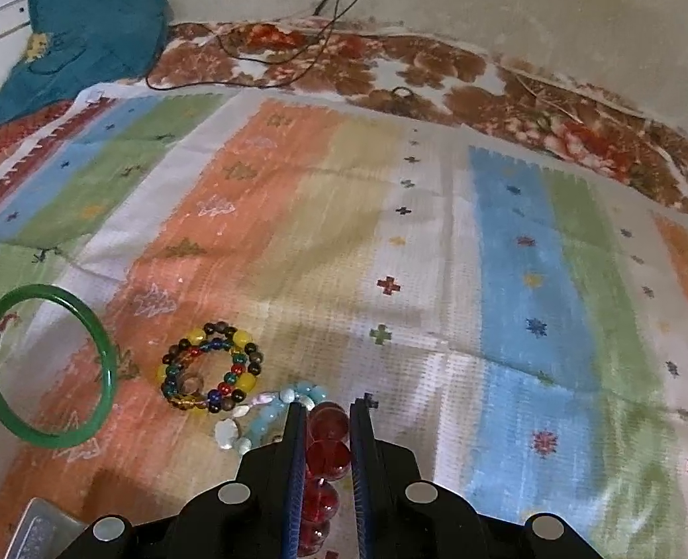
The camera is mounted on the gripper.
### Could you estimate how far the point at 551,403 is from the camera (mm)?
approximately 281 mm

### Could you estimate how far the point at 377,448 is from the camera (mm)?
approximately 90 mm

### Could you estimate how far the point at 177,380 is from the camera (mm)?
approximately 270 mm

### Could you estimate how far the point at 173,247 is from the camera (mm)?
approximately 361 mm

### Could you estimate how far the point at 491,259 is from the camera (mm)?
approximately 390 mm

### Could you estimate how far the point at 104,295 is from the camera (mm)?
approximately 313 mm

